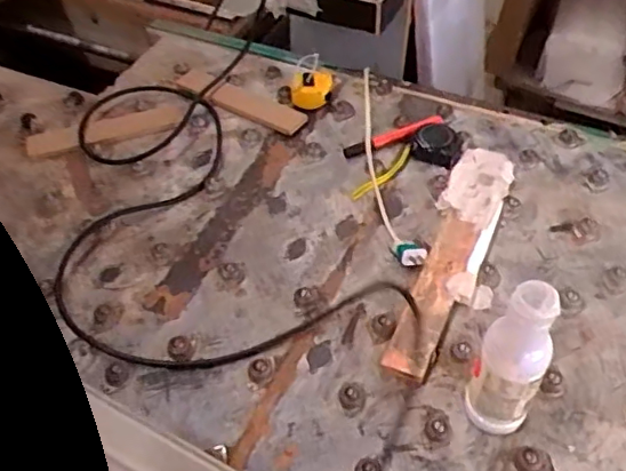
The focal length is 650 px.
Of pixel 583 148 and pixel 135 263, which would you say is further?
pixel 583 148

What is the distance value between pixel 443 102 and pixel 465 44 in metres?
0.543

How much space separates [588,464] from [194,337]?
0.425 meters

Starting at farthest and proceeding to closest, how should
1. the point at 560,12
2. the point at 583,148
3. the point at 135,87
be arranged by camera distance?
the point at 560,12 > the point at 135,87 > the point at 583,148

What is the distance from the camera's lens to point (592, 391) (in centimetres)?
67.5

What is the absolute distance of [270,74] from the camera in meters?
1.050

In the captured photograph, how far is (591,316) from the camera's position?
0.728 metres

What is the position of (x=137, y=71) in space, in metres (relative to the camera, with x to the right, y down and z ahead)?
(-0.289, -0.270, 1.072)

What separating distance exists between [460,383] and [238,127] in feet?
1.633

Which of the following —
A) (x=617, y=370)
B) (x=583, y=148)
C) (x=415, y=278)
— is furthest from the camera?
(x=583, y=148)

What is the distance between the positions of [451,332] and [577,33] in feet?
4.524

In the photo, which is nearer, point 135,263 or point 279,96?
point 135,263

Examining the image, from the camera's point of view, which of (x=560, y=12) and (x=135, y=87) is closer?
(x=135, y=87)

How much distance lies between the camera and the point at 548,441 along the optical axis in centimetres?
63.9

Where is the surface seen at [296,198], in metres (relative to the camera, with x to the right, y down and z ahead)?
(-0.022, -0.050, 0.871)

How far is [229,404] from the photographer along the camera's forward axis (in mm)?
682

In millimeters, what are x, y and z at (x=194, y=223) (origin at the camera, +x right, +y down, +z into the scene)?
(-154, -16, 849)

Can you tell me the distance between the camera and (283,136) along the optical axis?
0.962 metres

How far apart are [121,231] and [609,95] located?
4.772ft

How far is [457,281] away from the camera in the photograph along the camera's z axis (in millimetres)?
752

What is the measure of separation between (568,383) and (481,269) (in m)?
0.159

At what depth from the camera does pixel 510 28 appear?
2038 millimetres

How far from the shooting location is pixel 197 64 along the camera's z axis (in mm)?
1069
